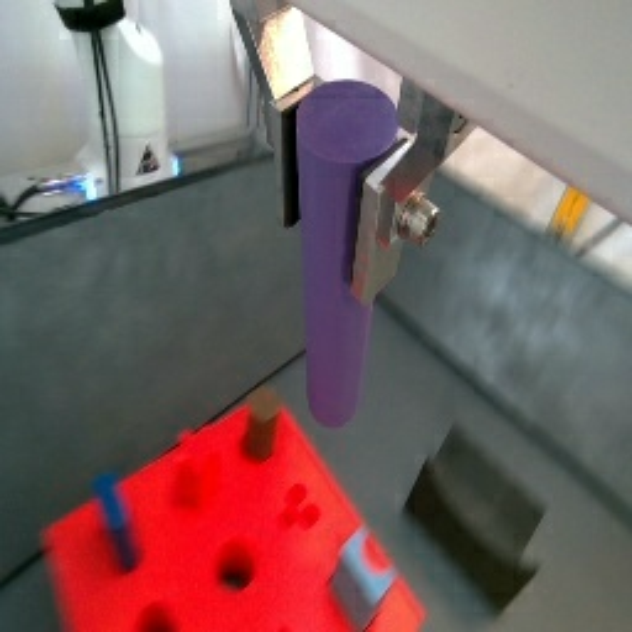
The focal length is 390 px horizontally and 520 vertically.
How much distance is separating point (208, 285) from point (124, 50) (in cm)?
26.5

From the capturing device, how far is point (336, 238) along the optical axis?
131 mm

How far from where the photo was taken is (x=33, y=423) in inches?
13.77

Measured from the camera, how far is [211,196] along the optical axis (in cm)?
48.2

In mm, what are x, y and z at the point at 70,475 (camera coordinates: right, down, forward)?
(-227, 112, 365)

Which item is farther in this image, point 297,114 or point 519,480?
point 519,480

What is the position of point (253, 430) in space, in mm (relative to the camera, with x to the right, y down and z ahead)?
(-53, 80, 368)

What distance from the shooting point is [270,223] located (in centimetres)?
53.5

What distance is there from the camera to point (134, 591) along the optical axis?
0.30 meters

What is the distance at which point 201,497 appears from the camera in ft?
1.11

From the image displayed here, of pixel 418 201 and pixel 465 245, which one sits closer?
pixel 418 201

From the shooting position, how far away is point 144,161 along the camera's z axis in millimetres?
574

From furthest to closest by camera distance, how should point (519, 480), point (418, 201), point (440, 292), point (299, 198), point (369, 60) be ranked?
point (369, 60), point (440, 292), point (519, 480), point (299, 198), point (418, 201)

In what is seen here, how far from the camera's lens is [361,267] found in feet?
0.42

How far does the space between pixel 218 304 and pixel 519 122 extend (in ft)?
1.44

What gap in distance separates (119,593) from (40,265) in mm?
234

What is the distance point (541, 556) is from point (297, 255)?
41.2cm

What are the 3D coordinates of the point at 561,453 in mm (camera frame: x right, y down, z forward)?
(349, 139, 527)

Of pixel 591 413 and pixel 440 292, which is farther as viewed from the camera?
pixel 440 292

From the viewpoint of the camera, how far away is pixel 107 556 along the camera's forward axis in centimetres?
31.2

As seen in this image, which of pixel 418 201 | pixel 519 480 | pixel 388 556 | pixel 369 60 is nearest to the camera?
pixel 418 201

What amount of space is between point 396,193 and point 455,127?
0.02 m

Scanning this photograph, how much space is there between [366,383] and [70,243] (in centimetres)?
38.3
